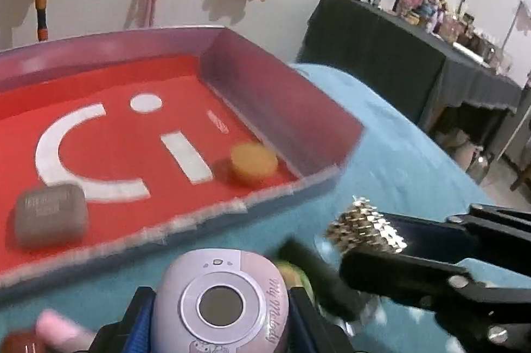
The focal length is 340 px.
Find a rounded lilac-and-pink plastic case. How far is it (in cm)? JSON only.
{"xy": [222, 320], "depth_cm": 9.9}
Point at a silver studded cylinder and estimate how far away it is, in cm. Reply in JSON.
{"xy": [365, 230], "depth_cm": 12.9}
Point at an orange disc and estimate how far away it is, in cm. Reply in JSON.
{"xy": [254, 162], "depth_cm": 25.7}
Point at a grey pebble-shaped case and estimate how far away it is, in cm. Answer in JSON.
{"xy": [50, 214], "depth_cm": 18.4}
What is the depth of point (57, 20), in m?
0.918
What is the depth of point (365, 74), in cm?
115.0
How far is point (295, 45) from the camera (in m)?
1.408
